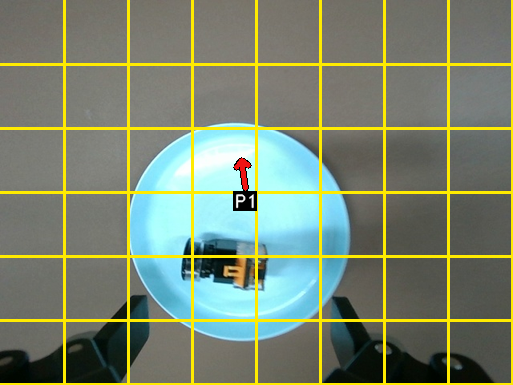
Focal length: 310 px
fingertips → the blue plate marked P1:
0.132m
